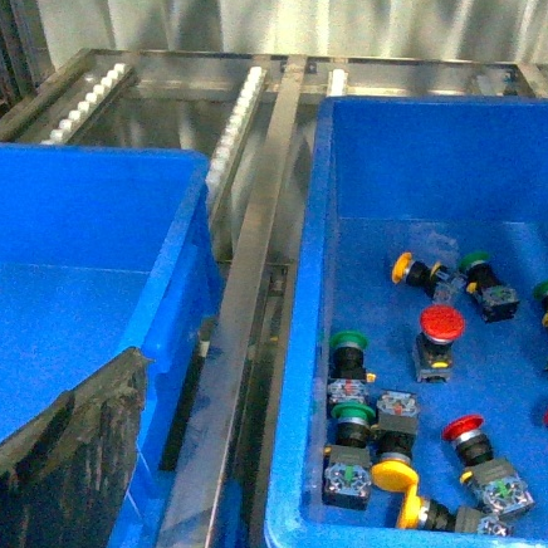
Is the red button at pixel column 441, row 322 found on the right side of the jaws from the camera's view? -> Yes
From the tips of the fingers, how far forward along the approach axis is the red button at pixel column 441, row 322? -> Approx. 0.301 m
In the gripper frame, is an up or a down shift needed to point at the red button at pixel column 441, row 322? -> Down
